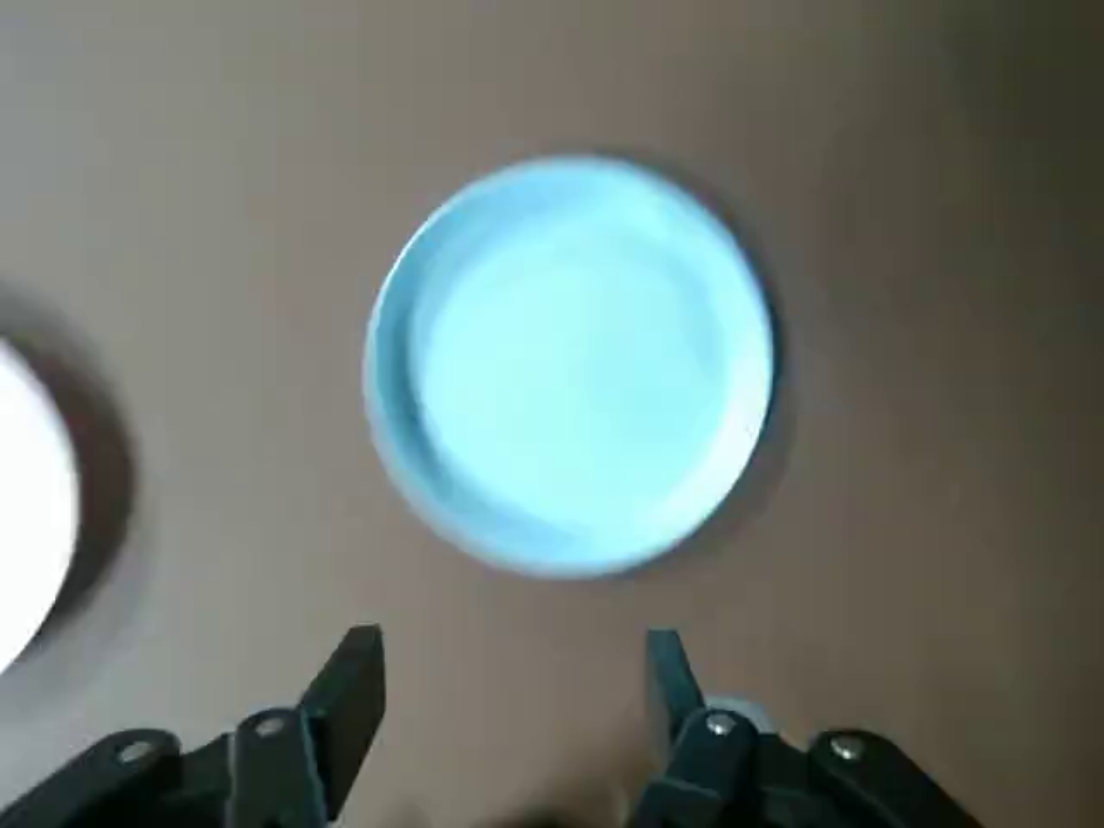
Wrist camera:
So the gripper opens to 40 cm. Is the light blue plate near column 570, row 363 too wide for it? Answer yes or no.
no
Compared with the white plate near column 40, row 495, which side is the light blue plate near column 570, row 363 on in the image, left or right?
right
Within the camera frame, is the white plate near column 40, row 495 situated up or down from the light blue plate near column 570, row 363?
down
